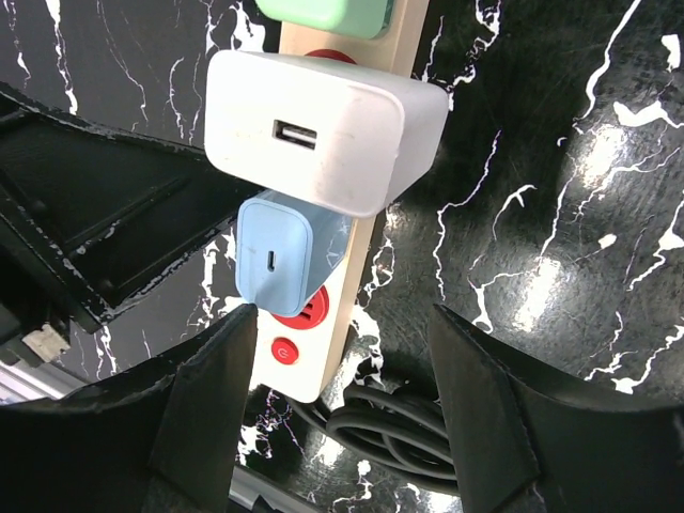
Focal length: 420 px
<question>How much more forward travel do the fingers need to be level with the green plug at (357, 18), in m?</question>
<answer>0.046</answer>
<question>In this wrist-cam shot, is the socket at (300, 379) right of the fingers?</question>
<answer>nope</answer>
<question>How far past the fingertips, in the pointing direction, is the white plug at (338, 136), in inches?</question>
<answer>0.2</answer>
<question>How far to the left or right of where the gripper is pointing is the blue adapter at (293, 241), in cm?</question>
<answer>left 1.5</answer>
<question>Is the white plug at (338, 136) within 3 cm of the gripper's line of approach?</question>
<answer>nope</answer>
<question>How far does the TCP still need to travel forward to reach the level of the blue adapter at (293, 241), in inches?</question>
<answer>0.4</answer>
